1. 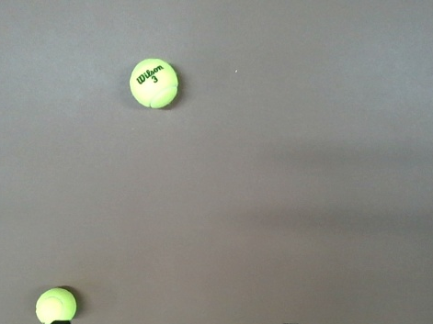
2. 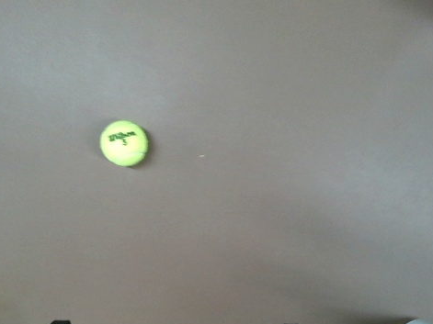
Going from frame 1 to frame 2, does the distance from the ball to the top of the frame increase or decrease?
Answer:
increase
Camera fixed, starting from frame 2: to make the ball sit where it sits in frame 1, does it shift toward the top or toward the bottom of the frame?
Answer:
toward the top
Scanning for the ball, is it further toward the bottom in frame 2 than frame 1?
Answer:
yes
